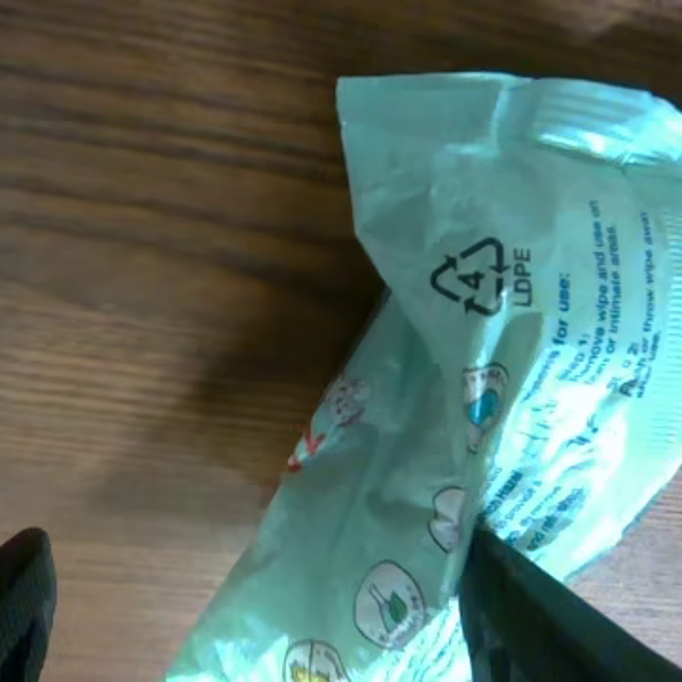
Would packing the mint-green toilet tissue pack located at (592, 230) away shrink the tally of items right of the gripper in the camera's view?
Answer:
Yes
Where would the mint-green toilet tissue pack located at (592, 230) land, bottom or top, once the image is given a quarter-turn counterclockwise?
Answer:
Top
